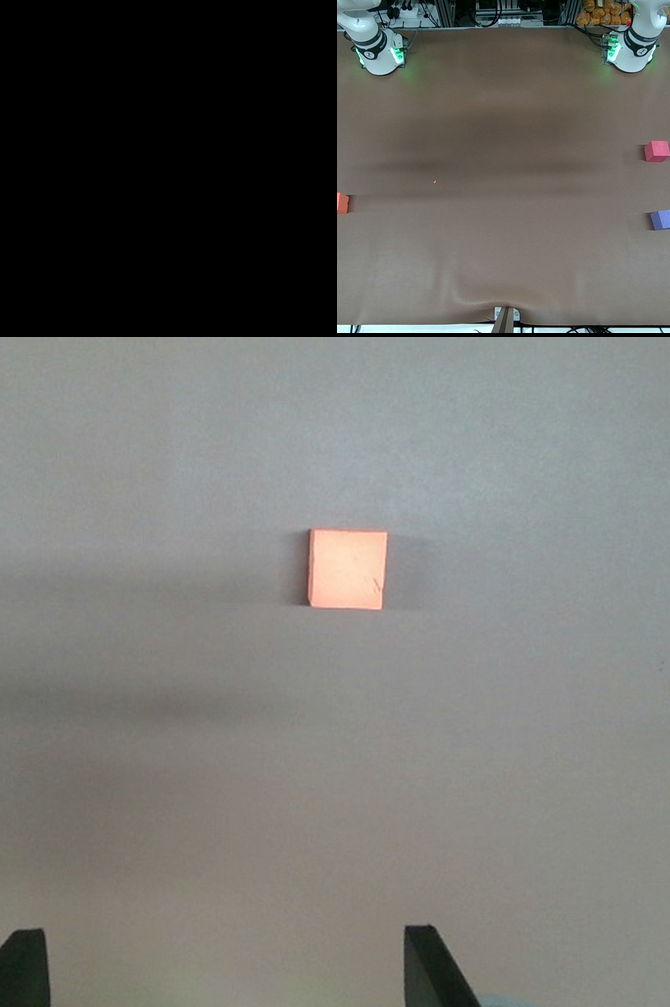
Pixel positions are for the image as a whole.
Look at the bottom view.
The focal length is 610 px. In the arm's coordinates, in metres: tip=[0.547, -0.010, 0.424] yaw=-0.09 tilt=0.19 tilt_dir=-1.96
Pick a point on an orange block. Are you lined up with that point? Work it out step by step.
Orange block: at (346, 571)
Going straight down, the gripper lands at: (276, 645)
Offset right in the picture: about 0.060 m
Offset up in the picture: about 0.072 m
Picture right, in the arm's axes = (cos(yaw), sin(yaw)) = (cos(-0.09), sin(-0.09)) = (0.996, -0.090)
Picture up, in the arm's axes = (-sin(yaw), cos(yaw)) = (0.090, 0.996)
Move = offset right * picture right + offset up * picture up = 0.060 * (0.996, -0.090) + 0.072 * (0.090, 0.996) = (0.066, 0.066) m
Target = tip + move = (0.547, -0.010) + (0.066, 0.066) = (0.613, 0.056) m
Distance to move = sqrt(0.066^2 + 0.066^2) = 0.093 m
Lined up (within 0.02 m)? 0.093 >= 0.02, so no
